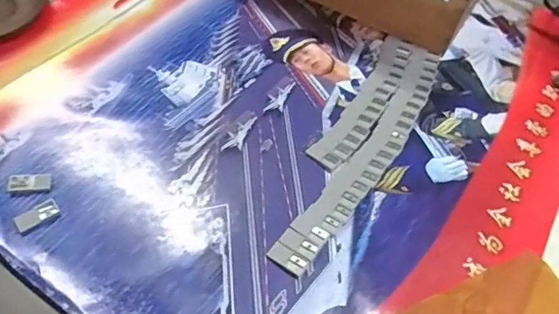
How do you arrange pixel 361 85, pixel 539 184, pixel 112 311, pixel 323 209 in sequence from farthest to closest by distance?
pixel 361 85 → pixel 539 184 → pixel 323 209 → pixel 112 311

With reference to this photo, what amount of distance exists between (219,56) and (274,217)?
0.607ft

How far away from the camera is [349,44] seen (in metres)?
0.47

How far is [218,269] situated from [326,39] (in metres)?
0.27

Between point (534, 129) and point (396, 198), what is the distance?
0.528ft

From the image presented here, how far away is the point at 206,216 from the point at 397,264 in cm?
14.1

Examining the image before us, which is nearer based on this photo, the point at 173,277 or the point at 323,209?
the point at 173,277

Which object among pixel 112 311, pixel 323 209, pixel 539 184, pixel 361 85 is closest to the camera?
pixel 112 311

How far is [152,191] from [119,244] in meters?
0.05

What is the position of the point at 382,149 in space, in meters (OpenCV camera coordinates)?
(0.086, -0.006, 0.391)

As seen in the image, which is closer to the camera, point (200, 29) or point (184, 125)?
point (184, 125)

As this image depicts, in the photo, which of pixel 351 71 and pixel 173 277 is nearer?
pixel 173 277

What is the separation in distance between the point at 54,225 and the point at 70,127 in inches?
3.65

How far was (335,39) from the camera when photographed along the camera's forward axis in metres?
0.48

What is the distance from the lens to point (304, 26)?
0.49 m

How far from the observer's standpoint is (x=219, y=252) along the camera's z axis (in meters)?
0.32

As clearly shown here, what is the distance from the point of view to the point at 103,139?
37.9 cm

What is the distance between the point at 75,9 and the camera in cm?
47.3

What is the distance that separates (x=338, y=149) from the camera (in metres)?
0.39

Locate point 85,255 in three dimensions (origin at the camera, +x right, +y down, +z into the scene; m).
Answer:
(-0.132, 0.067, 0.318)

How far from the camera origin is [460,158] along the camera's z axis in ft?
1.30

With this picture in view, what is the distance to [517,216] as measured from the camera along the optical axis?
365mm

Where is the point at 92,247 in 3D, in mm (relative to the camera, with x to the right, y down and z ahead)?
(-129, 63, 322)
